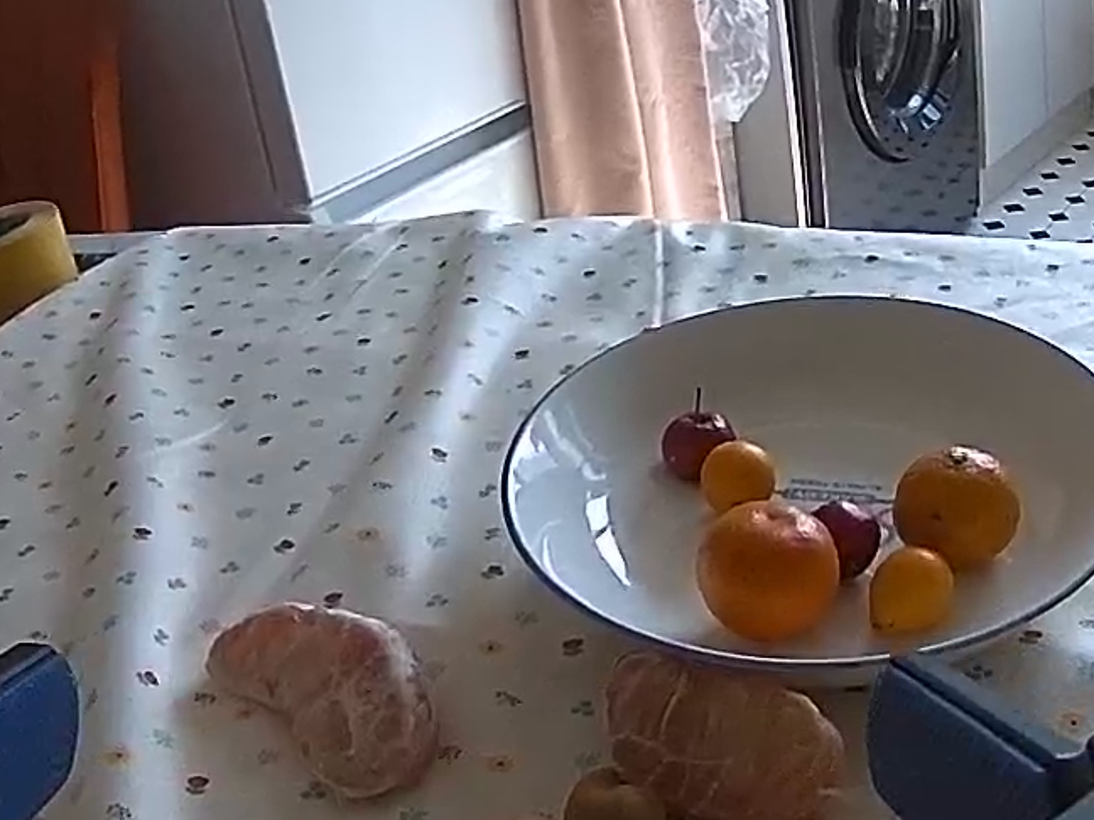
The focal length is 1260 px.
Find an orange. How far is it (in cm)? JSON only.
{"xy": [763, 569], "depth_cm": 35.2}
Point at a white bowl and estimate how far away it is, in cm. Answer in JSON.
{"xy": [848, 387], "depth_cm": 46.1}
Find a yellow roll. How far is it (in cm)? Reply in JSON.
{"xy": [4, 257], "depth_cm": 70.8}
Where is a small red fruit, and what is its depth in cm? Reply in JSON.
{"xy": [856, 532], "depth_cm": 37.5}
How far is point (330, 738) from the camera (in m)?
0.357
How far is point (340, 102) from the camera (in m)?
1.262
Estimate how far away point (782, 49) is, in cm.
174.3
